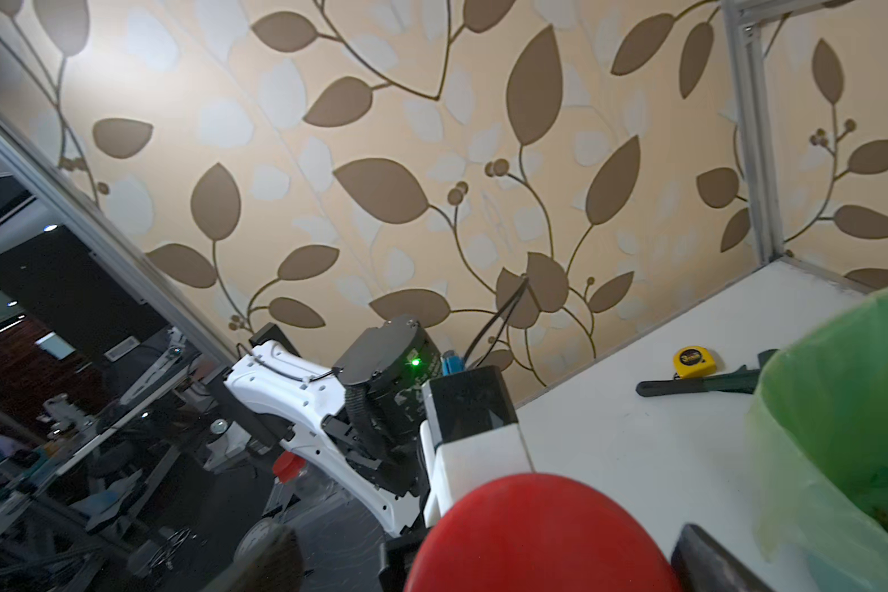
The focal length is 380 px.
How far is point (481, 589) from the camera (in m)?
0.08
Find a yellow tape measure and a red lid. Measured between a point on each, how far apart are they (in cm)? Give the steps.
Yellow tape measure: at (696, 363), depth ≈ 64.4 cm
Red lid: at (541, 590), depth ≈ 7.7 cm
Difference in the image plane ≈ 35.1 cm
Depth difference = 64.4 - 7.7 = 56.7 cm
Straight-line distance = √(difference in the image plane² + depth difference²) = √(35.1² + 56.7²) = 66.7 cm
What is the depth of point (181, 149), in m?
0.60
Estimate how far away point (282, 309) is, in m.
0.73
